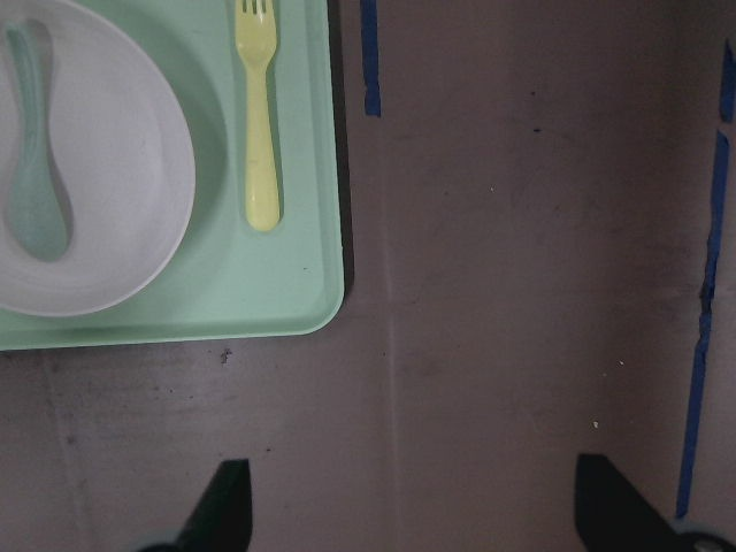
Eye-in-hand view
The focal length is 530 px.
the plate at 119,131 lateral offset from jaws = left 17.6 cm
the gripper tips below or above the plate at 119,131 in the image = below
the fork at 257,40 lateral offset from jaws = left 8.5 cm
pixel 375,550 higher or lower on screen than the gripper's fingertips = lower
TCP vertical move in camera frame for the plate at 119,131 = up
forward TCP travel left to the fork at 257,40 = 19.3 cm
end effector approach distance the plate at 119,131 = 19.7 cm
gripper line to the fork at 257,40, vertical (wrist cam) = up 18.7 cm
